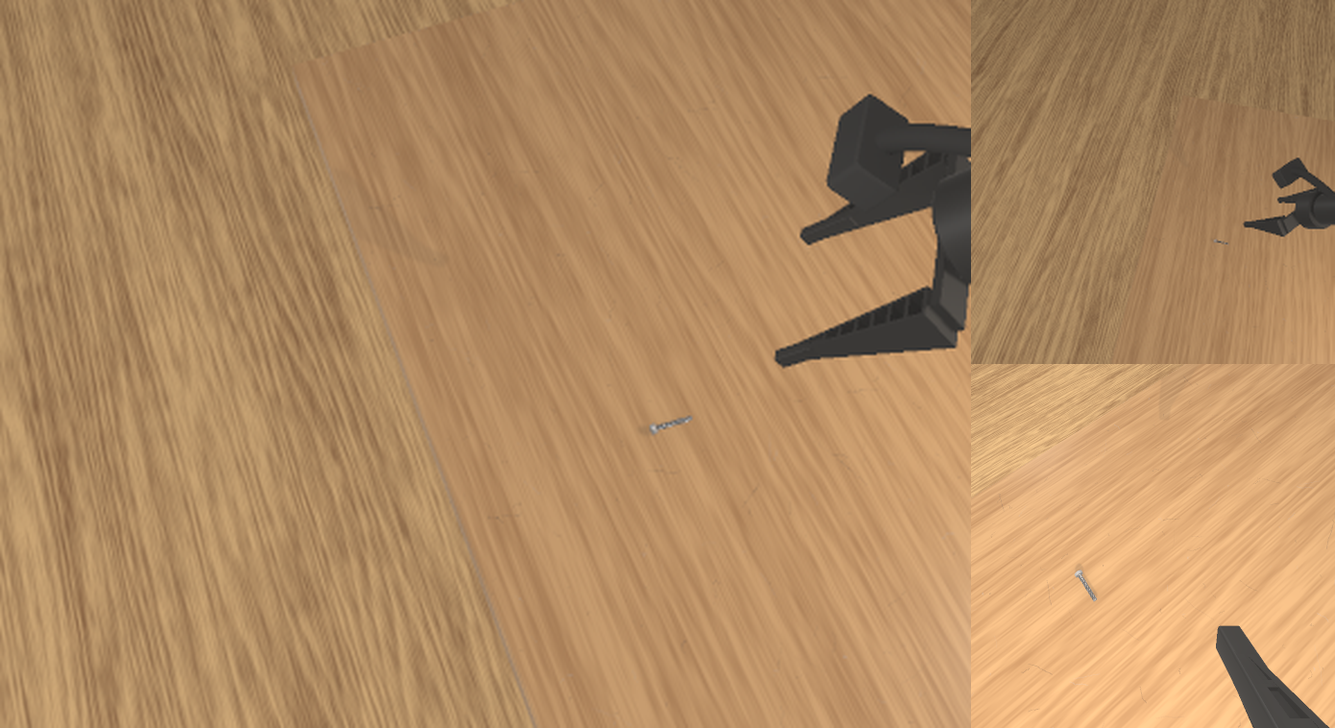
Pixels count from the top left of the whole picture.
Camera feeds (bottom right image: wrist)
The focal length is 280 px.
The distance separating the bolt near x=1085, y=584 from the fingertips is 160 mm.
